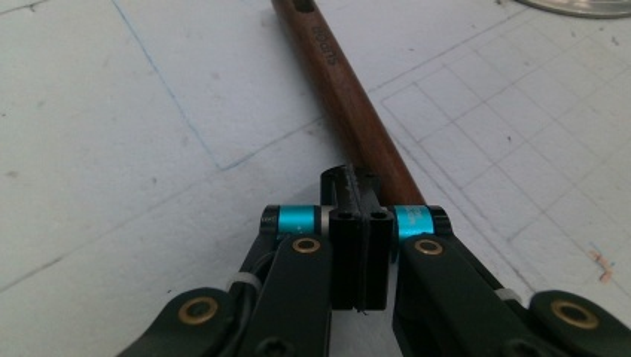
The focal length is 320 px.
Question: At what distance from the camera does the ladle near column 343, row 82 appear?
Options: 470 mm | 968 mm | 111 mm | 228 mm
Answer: 111 mm

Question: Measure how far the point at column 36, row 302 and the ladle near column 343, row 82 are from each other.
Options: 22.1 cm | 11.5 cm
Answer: 11.5 cm

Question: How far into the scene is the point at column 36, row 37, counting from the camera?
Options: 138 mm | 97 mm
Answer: 138 mm

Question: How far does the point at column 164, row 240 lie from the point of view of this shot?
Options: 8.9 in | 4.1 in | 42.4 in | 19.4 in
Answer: 4.1 in

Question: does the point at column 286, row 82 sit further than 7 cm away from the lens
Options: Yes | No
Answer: Yes

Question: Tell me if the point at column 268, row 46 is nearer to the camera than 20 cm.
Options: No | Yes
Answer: Yes

